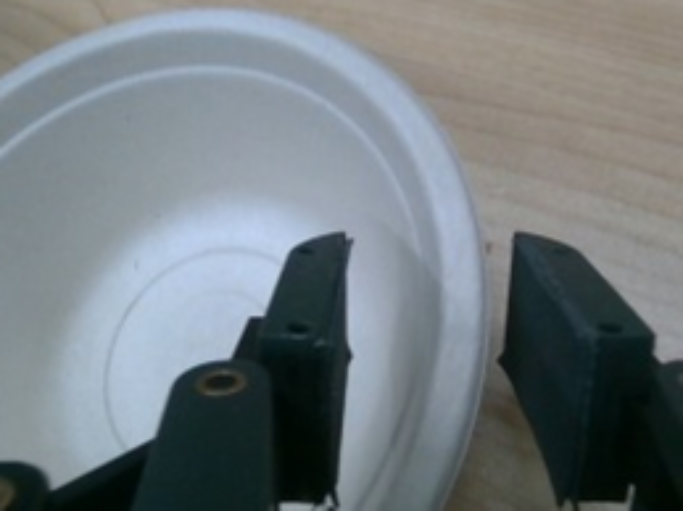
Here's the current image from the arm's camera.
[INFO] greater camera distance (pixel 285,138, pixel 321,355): pixel 285,138
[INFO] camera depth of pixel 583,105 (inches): 6
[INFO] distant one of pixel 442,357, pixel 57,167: pixel 57,167
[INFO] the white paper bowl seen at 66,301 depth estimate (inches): 6
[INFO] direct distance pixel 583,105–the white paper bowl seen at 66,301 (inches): 6
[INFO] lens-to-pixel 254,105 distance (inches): 6
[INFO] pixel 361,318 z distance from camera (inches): 6
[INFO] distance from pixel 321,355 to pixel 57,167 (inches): 4
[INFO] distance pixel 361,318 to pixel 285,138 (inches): 2
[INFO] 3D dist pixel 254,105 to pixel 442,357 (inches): 3
